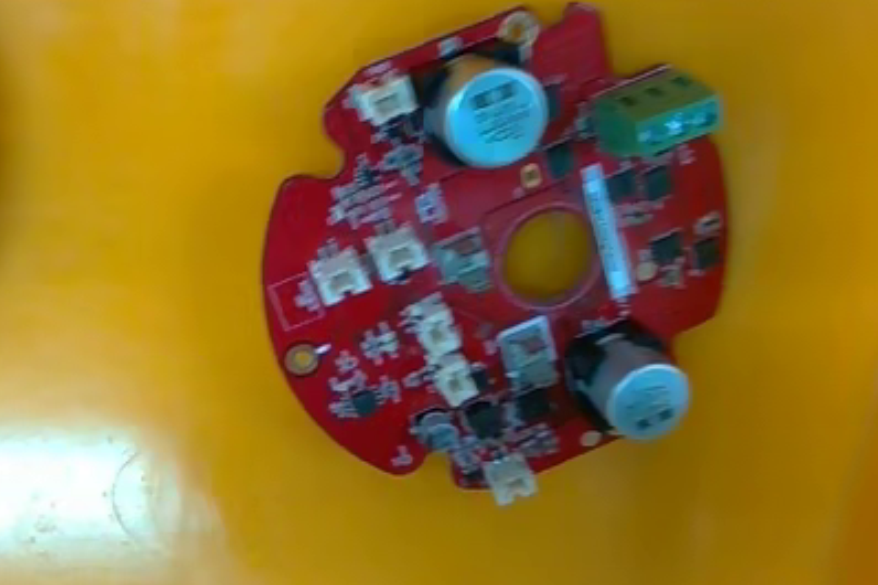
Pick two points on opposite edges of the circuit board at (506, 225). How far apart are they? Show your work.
True size ~ 8.5 cm
Edge pixels: (338, 439), (623, 77)
Apparent size = sqrt((623 - 338)**2 + (439 - 77)**2) = 461 px
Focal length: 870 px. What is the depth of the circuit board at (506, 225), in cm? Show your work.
Depth = focal length * true size / apparent size = 870 * 8.5 / 461 = 16.0 cm
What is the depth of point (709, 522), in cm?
20.0
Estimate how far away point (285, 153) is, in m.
0.16
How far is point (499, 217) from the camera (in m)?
0.16
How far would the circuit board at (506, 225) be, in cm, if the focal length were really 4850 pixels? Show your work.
Depth = focal length * true size / apparent size = 4850 * 8.5 / 461 = 89.4 cm
